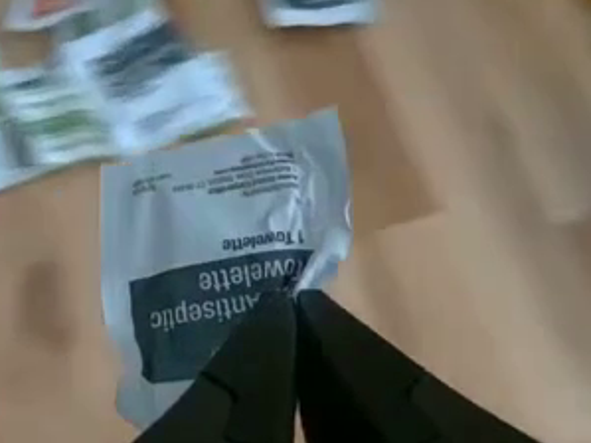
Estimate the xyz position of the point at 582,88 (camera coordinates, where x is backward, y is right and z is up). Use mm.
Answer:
(-286, 123, 58)

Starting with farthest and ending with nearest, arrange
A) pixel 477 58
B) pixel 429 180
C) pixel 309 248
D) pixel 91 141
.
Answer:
pixel 477 58
pixel 429 180
pixel 91 141
pixel 309 248

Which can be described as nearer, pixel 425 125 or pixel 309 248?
pixel 309 248

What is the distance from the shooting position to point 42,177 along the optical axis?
0.229 metres

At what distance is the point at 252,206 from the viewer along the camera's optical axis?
0.385 feet

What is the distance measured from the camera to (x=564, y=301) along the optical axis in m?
0.252

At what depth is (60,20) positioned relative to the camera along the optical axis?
0.809 feet

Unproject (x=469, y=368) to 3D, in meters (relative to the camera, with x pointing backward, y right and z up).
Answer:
(-0.237, 0.062, -0.053)

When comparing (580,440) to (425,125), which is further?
(425,125)

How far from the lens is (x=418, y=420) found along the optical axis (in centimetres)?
6.4

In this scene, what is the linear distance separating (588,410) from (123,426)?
0.165 m

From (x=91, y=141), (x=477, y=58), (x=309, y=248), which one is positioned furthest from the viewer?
(x=477, y=58)

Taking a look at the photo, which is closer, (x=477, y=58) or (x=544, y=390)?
(x=544, y=390)

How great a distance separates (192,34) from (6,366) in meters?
0.148

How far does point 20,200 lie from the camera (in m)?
0.225

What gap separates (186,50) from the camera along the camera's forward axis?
0.251 metres

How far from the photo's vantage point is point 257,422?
0.063 metres

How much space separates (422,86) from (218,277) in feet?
0.606

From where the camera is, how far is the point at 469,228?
0.255 m

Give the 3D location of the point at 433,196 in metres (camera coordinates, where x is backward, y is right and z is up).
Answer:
(-0.257, 0.054, 0.010)

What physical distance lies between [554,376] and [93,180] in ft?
0.602

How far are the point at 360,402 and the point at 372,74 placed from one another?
21.9 centimetres

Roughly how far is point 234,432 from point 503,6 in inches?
10.96
